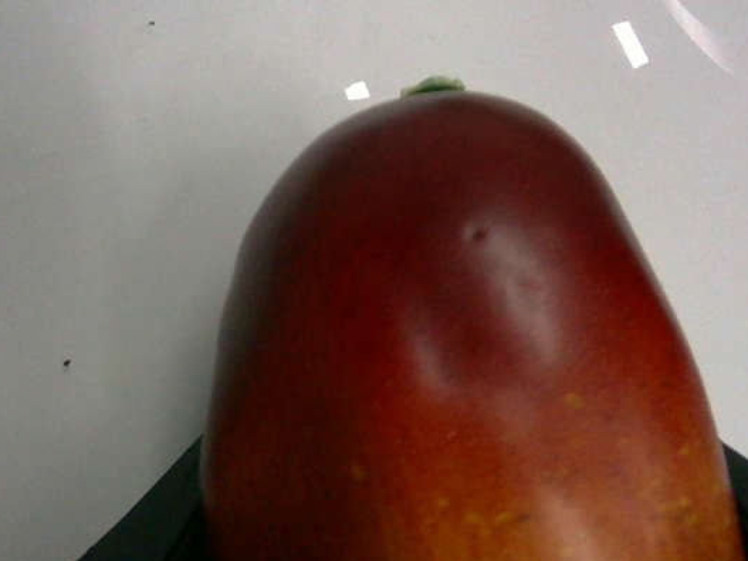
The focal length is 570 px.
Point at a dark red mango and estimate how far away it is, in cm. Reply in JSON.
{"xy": [460, 405], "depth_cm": 5.9}
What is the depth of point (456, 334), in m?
0.06
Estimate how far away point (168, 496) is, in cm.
7.1
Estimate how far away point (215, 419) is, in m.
0.06
